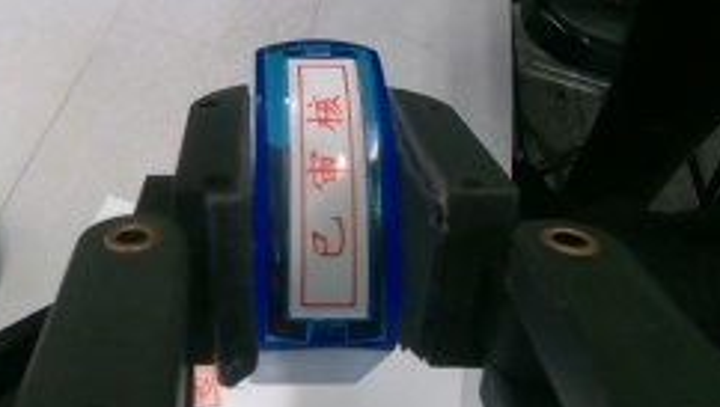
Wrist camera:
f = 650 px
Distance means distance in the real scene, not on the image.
Operator: Quick check: how far is the spot at (542, 381) from the spot at (415, 197)? Tell me briefly.
Robot: The distance is about 30 mm.
Operator: Quick check: how far is the spot at (718, 224) from the spot at (319, 185)? Tell me briefly.
Robot: The distance is about 347 mm.
Operator: Quick check: how far is the spot at (548, 105) from the spot at (578, 167)? Tell me briefly.
Robot: The distance is about 839 mm.
